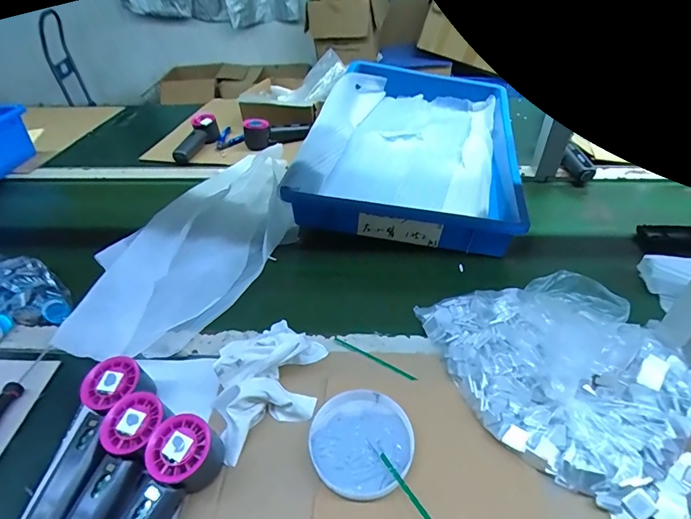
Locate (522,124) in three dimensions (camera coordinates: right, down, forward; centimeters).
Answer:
(44.2, -33.9, 100.2)

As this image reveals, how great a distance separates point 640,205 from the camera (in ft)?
2.326

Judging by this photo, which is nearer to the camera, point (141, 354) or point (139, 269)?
point (141, 354)

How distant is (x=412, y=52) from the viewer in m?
2.341

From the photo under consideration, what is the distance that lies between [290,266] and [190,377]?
0.228 meters

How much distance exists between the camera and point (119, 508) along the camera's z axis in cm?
34.2

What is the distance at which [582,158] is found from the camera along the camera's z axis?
0.787m

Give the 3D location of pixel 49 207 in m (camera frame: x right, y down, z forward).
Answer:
(-0.598, -0.106, 0.810)

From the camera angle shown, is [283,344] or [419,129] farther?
[419,129]

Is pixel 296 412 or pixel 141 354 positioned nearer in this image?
pixel 296 412

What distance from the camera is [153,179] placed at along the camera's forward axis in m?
0.869

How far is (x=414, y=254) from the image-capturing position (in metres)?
0.645

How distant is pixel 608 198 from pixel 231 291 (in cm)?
70.0

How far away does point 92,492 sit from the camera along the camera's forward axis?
13.87 inches

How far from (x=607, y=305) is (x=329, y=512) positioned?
31.3 cm

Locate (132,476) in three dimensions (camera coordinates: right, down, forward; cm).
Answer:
(-19.2, 19.5, 35.9)

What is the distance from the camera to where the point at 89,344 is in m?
0.541

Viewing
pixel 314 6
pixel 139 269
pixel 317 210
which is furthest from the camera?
pixel 314 6

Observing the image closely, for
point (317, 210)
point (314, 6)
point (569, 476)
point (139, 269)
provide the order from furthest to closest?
point (314, 6) → point (317, 210) → point (139, 269) → point (569, 476)

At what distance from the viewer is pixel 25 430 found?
1.416 ft

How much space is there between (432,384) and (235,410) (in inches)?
8.44

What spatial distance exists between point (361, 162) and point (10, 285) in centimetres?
58.4

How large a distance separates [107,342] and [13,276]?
0.174 m
